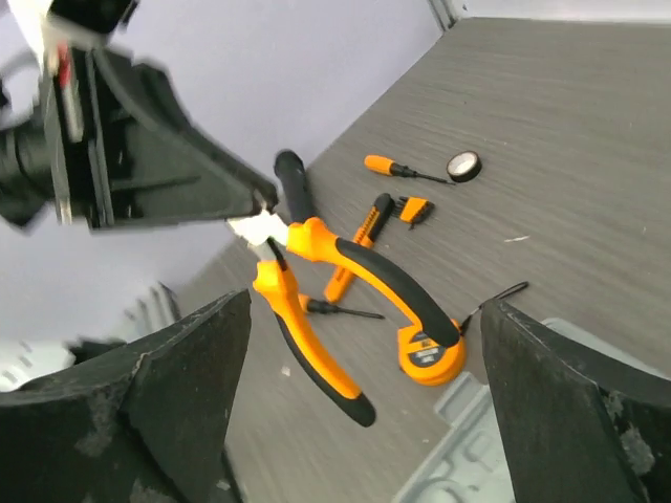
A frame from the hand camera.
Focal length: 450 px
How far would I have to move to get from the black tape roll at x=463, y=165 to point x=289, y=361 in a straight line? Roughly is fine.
12 inches
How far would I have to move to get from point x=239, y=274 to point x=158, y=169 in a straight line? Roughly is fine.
19 inches
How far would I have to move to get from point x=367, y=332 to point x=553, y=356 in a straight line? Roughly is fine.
16 inches
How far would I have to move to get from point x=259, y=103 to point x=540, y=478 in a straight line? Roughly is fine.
30 inches
